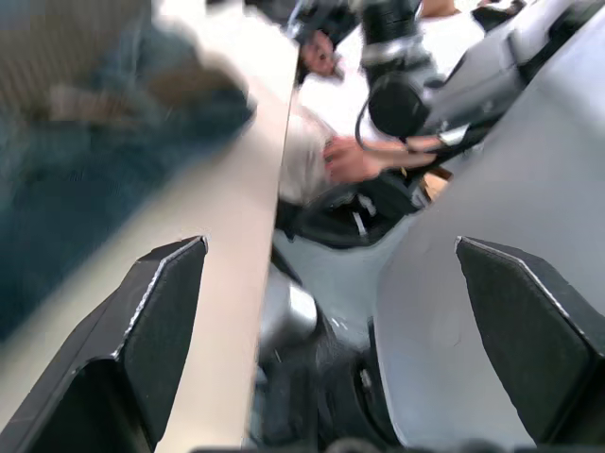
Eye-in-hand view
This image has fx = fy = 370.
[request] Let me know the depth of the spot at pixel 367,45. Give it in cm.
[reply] 38.0
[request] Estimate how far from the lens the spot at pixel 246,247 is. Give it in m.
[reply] 0.257
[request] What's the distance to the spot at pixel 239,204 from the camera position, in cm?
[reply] 28.4
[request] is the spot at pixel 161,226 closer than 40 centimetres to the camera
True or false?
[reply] true
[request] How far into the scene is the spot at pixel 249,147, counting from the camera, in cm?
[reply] 34.8
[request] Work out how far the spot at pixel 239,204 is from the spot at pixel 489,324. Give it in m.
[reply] 0.219
